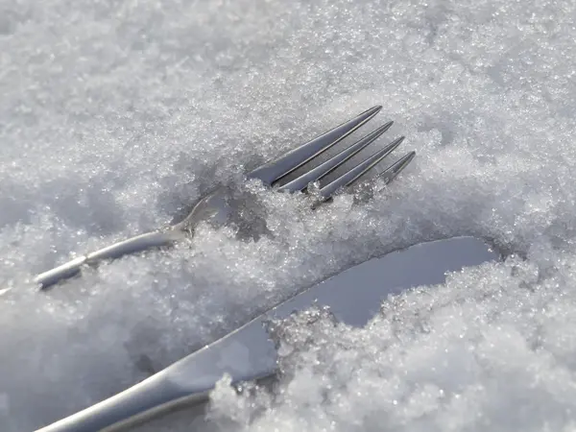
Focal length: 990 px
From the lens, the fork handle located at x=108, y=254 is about 12.8 inches away.
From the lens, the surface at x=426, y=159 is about 14.0 inches away.
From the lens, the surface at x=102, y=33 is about 14.7 inches away.
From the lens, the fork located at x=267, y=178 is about 13.6 inches away.
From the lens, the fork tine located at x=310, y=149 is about 13.7 inches away.
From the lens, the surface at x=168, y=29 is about 14.9 inches away.
